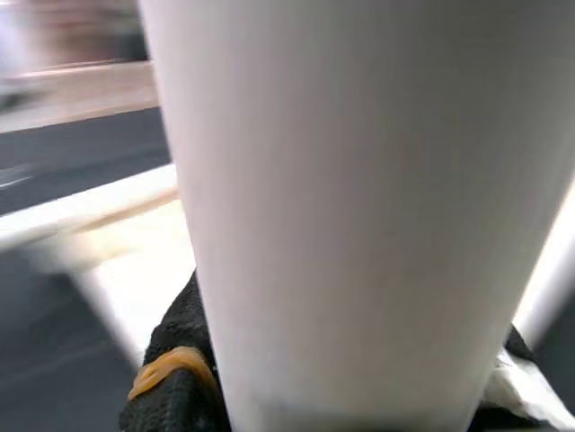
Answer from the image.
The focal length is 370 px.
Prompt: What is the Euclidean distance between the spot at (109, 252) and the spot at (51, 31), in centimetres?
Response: 90.6 centimeters.

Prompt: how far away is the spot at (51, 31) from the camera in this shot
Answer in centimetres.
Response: 89.8 centimeters.

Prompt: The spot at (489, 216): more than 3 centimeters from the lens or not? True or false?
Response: True.

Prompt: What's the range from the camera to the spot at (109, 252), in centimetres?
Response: 27.6 centimeters.

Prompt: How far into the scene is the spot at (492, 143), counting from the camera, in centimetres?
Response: 4.7 centimeters.

